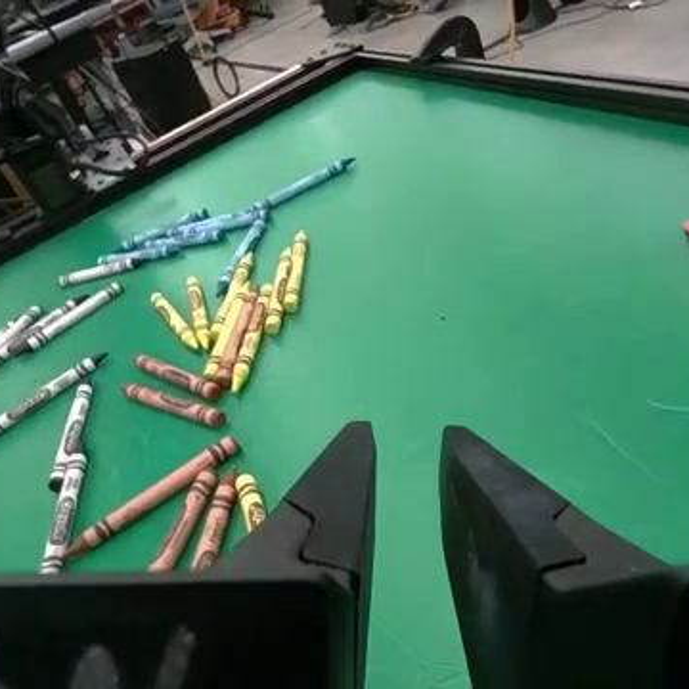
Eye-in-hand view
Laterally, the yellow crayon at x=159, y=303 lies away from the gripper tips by 6 inches to the left.
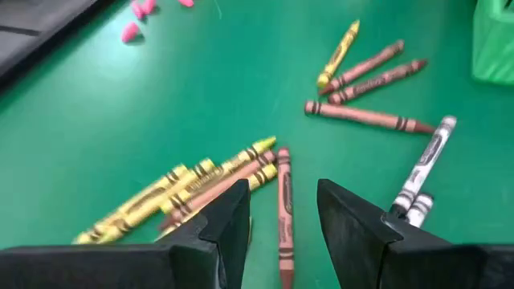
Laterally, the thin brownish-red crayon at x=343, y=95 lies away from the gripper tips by 2 inches to the right.
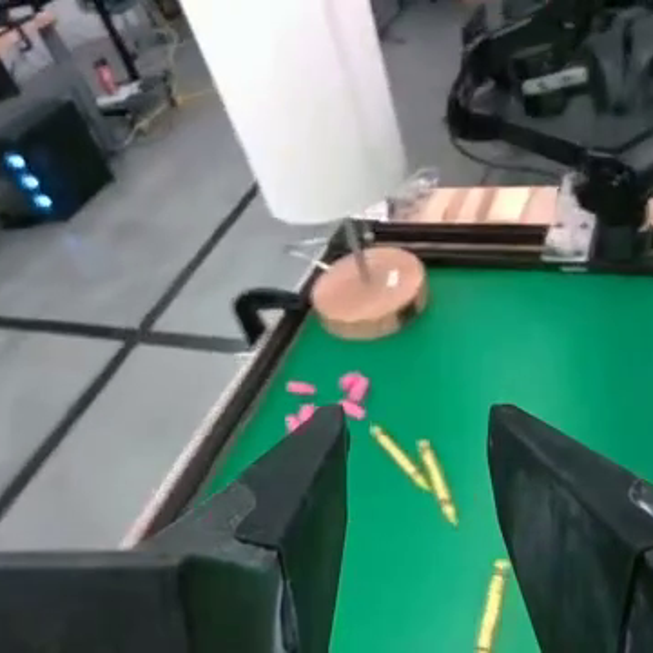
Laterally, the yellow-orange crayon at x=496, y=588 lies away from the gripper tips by 4 inches to the right.
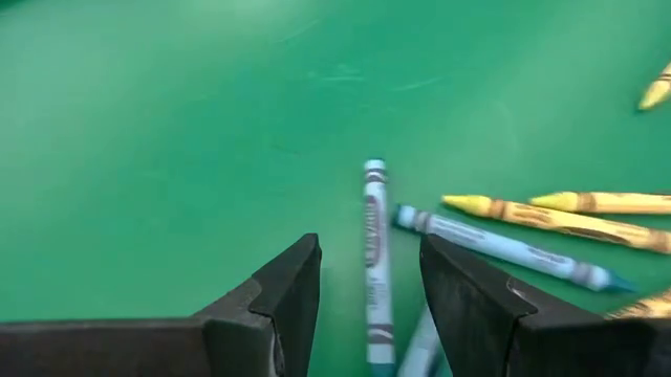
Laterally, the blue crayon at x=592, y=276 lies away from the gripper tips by 3 inches to the right.
